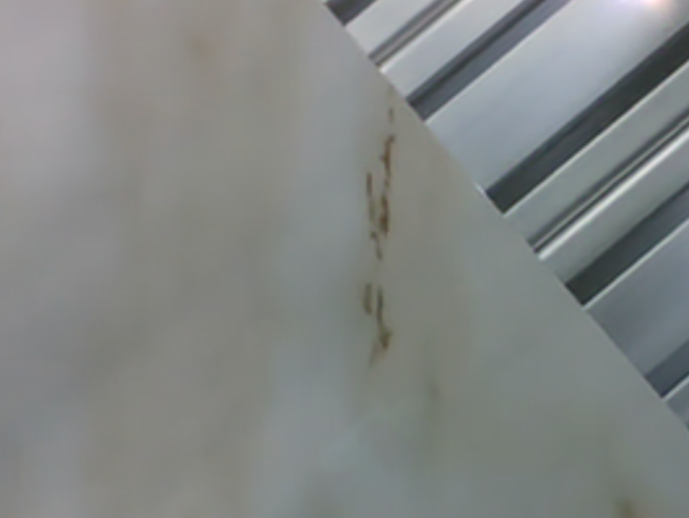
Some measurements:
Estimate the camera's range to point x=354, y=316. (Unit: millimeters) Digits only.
383
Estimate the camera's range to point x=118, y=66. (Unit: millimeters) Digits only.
396
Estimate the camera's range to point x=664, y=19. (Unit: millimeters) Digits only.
379
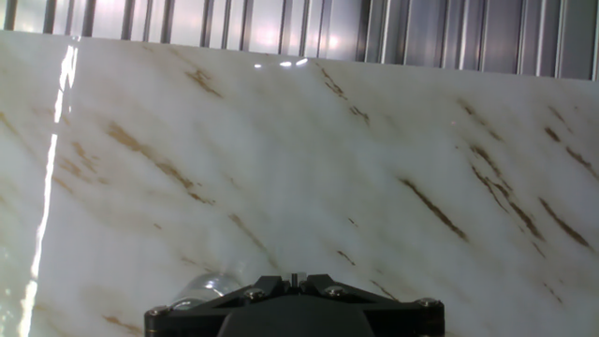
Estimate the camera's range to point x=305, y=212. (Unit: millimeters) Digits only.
429
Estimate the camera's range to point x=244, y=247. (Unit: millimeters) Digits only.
427
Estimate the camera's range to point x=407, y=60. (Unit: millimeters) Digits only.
438
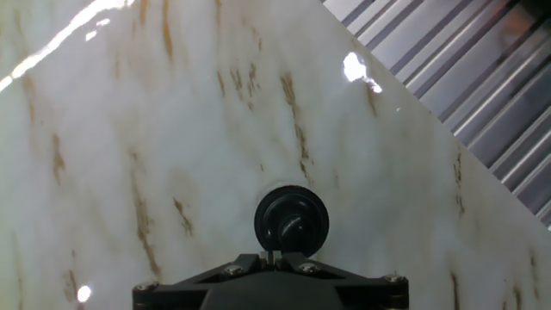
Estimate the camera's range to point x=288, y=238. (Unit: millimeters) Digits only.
265
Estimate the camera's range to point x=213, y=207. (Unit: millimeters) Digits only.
433
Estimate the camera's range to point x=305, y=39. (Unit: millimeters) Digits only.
445
